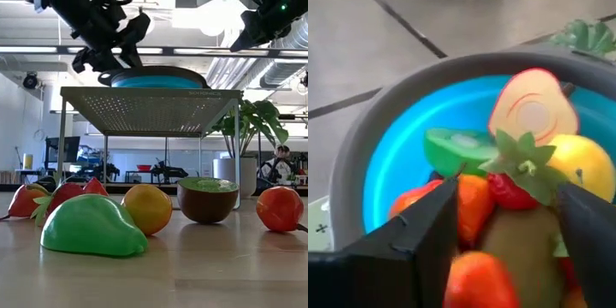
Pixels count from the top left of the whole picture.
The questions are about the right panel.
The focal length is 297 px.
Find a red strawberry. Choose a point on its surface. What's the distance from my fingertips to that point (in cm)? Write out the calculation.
Where the fingertips would meet: pixel (508, 197), depth ≈ 11.0 cm
Red strawberry: pixel (505, 189), depth ≈ 14.5 cm
Forward = object depth - fingertip depth = 14.5 - 11.0 = 3.5 cm
Right of the fingertips ≈ 0.2 cm
Down from the fingertips ≈ 0.2 cm
Distance = sqrt(forward^2 + right^2 + down^2) = sqrt(3.5^2 + 0.2^2 + 0.2^2) = 3.5 cm
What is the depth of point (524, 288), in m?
0.129
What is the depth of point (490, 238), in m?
0.143
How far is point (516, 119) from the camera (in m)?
0.192
